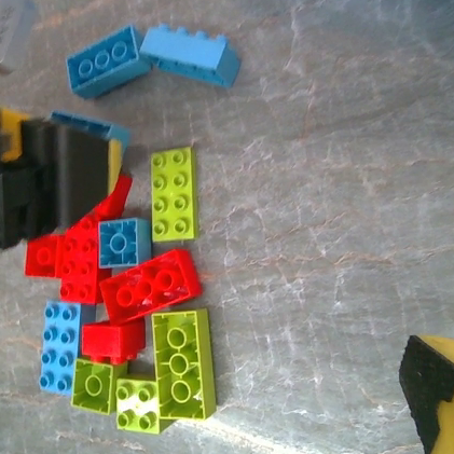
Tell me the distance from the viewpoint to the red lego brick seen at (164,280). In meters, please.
The depth is 0.278 meters.

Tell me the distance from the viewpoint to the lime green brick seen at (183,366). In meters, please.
The depth is 0.266 meters.

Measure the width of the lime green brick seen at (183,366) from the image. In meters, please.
Close to 0.036 meters.

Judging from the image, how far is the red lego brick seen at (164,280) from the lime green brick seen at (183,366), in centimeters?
I'd say 5.5 centimeters.

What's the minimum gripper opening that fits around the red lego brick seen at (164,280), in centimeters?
I'd say 3.1 centimeters.

